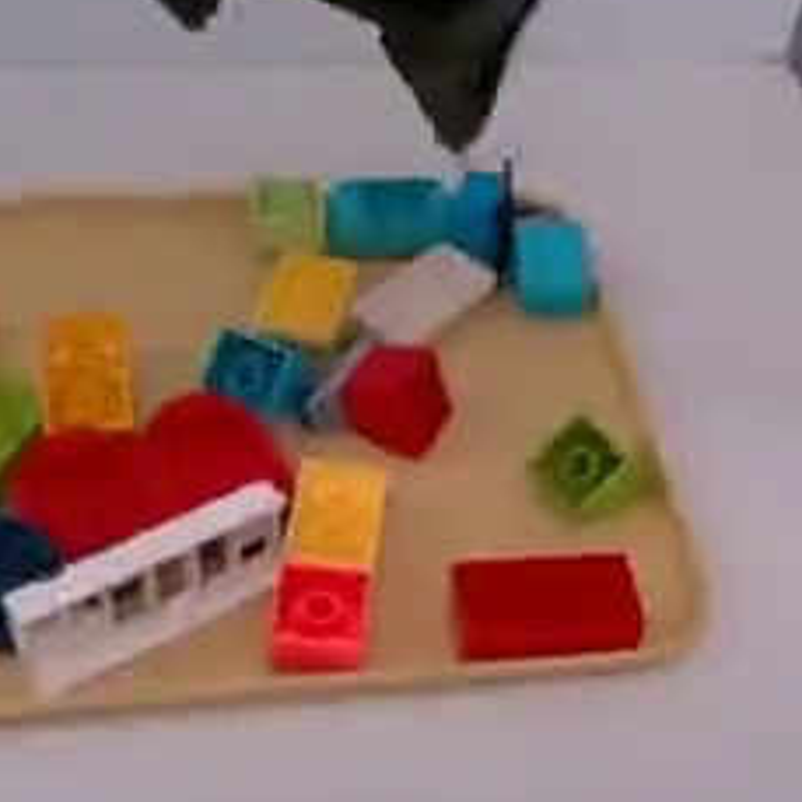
Q1. Want the cyan block at column 551, row 239 farther from the image centre? Push it from which side, left or right?
A1. Left.

Q2. Mirror the photo across its vertical centre line. From the small yellow block at column 309, row 288, which way is the cyan block at column 551, row 239 now, right or left?
A2. Left.

